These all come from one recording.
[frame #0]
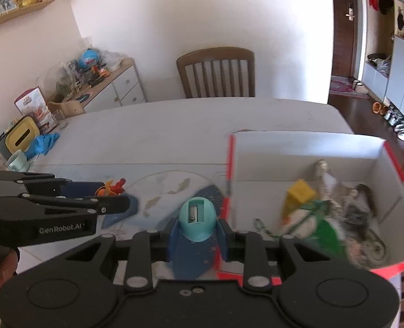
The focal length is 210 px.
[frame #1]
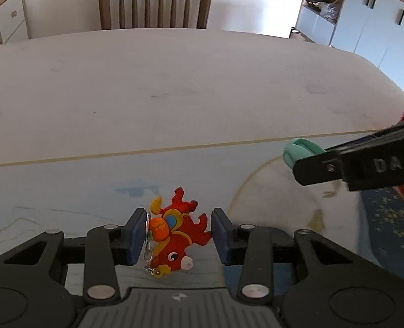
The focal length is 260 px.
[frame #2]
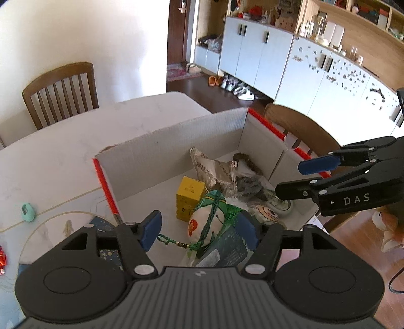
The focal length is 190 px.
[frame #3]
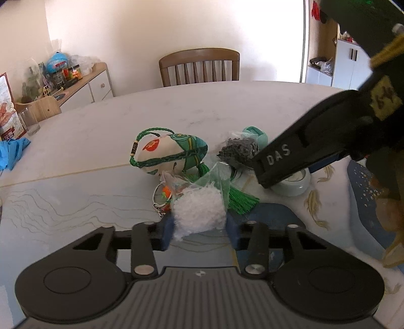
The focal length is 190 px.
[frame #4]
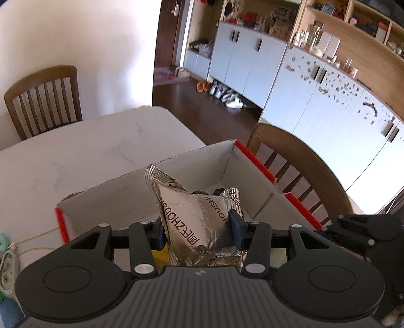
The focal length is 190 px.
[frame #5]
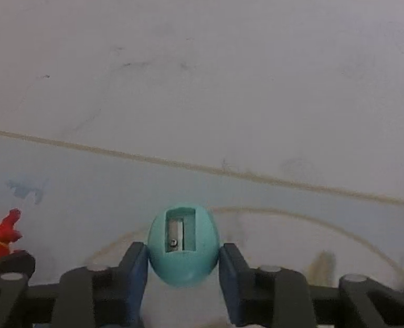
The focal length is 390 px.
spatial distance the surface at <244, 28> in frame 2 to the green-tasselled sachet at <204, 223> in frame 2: 227 cm
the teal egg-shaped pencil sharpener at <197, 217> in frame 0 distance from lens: 14 cm
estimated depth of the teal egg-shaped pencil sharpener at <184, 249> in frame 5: 14 cm
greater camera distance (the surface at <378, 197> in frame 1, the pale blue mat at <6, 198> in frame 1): The surface at <378, 197> in frame 1
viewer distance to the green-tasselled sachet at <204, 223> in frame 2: 20 cm
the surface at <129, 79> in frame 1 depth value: 30 cm
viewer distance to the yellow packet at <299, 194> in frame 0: 25 cm
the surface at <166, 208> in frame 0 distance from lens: 36 cm
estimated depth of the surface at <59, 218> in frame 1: 17 cm
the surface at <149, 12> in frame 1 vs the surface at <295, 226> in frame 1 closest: The surface at <295, 226> in frame 1
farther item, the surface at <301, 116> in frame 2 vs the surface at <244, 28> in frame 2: The surface at <244, 28> in frame 2
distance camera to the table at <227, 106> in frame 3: 34 cm
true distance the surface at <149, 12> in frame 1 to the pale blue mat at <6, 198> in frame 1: 97 cm
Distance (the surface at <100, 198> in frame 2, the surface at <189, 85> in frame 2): 229 cm
